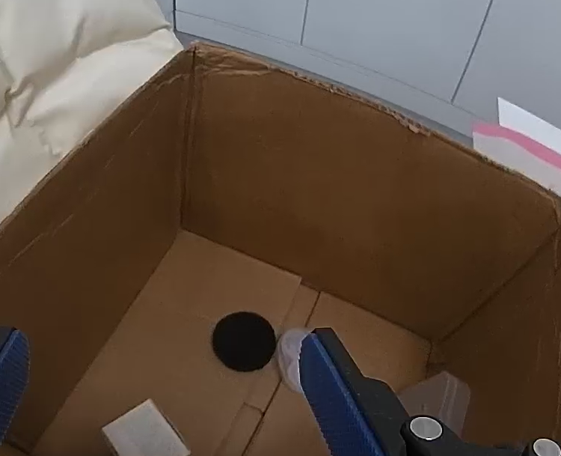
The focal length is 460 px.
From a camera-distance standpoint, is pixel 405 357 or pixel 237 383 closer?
pixel 237 383

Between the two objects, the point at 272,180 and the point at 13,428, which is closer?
the point at 13,428

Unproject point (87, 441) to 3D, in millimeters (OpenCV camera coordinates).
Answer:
(-145, 174, 317)

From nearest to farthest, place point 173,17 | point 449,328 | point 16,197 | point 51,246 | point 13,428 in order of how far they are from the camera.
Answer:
point 51,246 → point 13,428 → point 16,197 → point 449,328 → point 173,17

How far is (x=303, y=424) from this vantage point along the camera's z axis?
0.366 metres

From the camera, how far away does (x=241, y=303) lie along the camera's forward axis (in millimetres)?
417

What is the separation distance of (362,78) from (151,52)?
3.258ft

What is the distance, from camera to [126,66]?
0.399 meters

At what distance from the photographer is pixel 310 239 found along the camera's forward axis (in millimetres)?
397

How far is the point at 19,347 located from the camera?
0.319ft

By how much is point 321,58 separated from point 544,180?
891 millimetres

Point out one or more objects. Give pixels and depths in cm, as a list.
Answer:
- small grey block (146,443): 27.9 cm

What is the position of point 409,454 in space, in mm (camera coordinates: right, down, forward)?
(27, 42, 78)

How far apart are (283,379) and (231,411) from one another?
0.175ft

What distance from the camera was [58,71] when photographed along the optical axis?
368 millimetres

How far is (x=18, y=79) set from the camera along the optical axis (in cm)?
33.8

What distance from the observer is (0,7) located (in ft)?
0.979

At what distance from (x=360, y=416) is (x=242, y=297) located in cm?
33.9
